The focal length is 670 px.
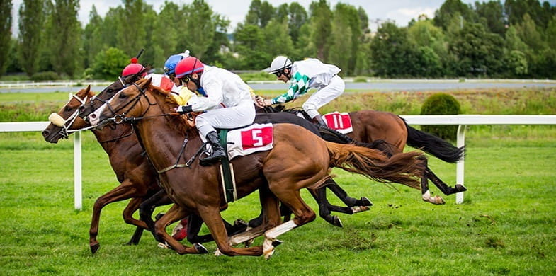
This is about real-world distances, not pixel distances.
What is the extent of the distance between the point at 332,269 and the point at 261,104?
2.26 meters

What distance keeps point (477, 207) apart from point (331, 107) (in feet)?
34.0

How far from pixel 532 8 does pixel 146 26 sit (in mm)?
44582

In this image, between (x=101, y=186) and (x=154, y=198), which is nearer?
(x=154, y=198)

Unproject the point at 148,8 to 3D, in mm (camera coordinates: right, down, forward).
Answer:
(-14958, -14917, 77250)

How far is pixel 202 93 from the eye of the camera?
5.79m

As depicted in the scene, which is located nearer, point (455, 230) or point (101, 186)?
point (455, 230)

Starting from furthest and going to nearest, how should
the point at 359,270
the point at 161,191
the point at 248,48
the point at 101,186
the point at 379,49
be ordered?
the point at 248,48 → the point at 379,49 → the point at 101,186 → the point at 161,191 → the point at 359,270

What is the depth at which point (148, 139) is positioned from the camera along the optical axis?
5.51 m

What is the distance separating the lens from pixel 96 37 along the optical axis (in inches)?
2420

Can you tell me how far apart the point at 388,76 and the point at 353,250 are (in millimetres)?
42766

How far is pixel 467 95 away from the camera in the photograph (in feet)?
73.9

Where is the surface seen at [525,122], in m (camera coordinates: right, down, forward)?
(3.12, -0.19, 8.45)

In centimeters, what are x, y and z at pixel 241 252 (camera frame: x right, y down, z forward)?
(-29, 91, 530)

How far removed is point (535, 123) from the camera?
8453mm

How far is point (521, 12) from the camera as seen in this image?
79250mm

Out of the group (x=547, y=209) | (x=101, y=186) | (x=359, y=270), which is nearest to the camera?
(x=359, y=270)

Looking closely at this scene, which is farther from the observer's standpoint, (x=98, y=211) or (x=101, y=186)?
(x=101, y=186)

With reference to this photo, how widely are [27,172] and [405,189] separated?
645 cm

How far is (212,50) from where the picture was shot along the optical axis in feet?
184

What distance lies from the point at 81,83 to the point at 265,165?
33.9 metres

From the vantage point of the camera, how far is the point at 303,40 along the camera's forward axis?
62.9 metres

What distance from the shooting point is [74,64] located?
44688 mm
